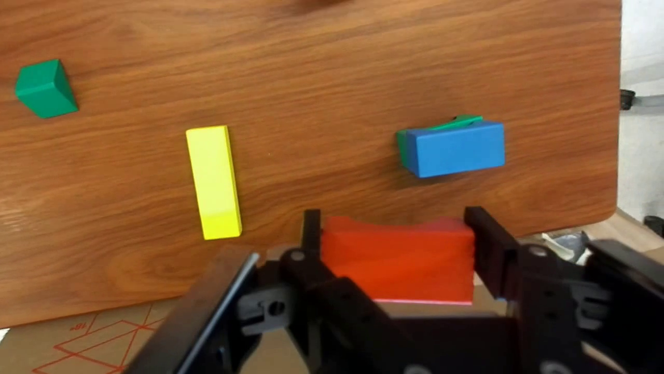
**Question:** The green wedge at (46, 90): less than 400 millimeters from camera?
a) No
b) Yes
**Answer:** b

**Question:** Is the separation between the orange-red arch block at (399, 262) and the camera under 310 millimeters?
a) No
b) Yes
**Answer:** b

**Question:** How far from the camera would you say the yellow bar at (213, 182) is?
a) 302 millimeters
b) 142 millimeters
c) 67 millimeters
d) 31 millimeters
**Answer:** a

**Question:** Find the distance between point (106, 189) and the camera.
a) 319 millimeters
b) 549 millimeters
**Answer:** a

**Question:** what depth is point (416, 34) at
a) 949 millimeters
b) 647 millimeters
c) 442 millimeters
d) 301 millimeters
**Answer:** d

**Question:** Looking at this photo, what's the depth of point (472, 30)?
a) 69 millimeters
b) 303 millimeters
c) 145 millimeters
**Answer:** b

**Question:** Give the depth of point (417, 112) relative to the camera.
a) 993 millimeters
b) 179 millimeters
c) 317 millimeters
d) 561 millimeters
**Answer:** c

